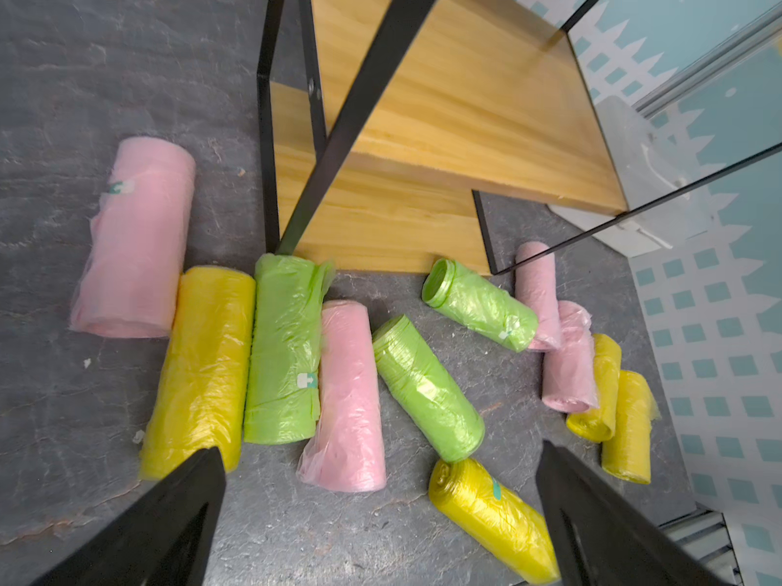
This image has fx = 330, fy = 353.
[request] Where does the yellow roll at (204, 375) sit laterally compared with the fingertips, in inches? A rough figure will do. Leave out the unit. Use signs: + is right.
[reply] -5
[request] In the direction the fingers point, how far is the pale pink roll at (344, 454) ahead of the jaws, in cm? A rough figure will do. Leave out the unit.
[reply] 10
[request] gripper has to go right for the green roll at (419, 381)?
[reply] Yes.
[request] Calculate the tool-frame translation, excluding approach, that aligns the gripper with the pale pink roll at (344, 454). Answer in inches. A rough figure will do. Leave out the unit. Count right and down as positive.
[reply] [-1, 5]
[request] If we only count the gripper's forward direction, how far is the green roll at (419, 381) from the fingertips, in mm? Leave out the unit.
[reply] 163
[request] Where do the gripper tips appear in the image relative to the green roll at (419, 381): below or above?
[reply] Below.
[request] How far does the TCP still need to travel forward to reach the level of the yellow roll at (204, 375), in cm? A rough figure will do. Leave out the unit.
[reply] 11
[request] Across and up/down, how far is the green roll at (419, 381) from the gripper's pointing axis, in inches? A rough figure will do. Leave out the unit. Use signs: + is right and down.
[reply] [2, 5]
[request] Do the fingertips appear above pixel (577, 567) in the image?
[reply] Yes.
